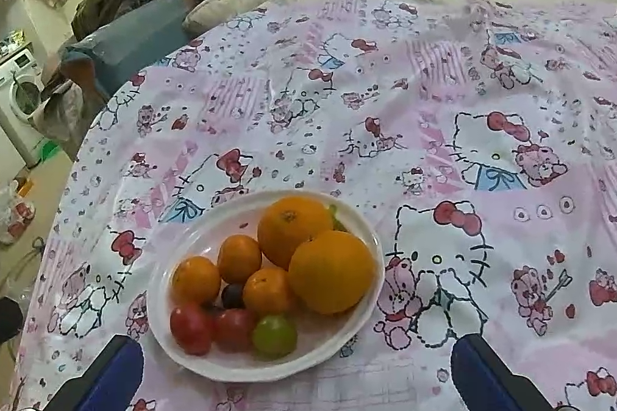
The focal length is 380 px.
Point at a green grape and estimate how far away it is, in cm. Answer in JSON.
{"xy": [274, 335], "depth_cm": 25.6}
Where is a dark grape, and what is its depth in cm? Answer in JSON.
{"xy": [233, 296], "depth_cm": 29.6}
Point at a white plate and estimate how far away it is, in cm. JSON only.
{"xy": [312, 363], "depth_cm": 23.2}
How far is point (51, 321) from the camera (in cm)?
32.1
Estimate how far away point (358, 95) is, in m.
0.480
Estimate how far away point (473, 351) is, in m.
0.097
